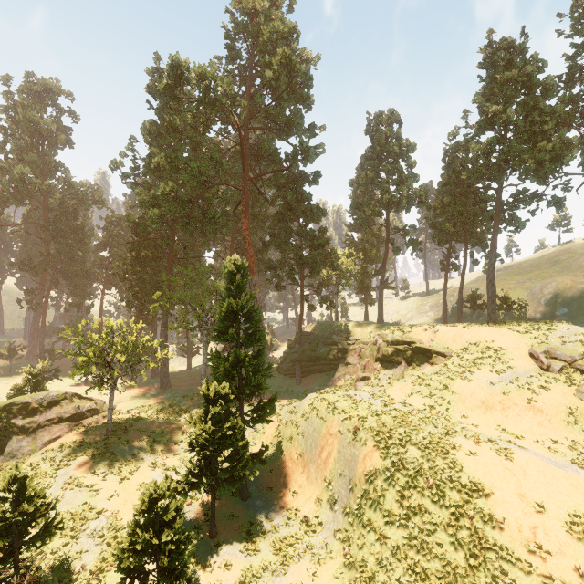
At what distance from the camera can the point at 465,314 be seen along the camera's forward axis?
47406 millimetres

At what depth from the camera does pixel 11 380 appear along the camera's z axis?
44750mm

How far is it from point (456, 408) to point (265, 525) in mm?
15951

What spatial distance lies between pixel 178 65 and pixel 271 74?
9.69 meters

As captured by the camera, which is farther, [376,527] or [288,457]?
[288,457]

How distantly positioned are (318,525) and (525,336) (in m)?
22.8

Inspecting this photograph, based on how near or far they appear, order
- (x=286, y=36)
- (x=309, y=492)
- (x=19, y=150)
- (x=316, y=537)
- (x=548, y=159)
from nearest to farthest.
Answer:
(x=316, y=537)
(x=309, y=492)
(x=548, y=159)
(x=286, y=36)
(x=19, y=150)

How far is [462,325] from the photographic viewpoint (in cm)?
3006

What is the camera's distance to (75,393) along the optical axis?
30.2 m

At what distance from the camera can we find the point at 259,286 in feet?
212

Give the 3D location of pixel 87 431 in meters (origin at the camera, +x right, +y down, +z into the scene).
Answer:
(-18.30, 12.43, 26.08)

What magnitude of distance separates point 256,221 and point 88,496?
1444 inches

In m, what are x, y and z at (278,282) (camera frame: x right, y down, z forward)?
(-1.76, -1.27, 38.75)

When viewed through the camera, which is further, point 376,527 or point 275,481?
point 275,481

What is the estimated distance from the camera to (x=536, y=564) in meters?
11.4

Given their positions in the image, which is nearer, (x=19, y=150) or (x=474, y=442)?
(x=474, y=442)

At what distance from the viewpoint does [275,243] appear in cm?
3797

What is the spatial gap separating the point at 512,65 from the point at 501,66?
924 millimetres

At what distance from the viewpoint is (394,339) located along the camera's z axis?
31469 millimetres

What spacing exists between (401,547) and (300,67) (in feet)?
132

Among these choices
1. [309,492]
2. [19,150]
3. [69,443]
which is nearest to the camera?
[309,492]

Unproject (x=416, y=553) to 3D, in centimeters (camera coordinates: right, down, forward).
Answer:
(559, 1172, 1309)

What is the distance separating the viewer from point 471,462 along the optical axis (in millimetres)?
15430
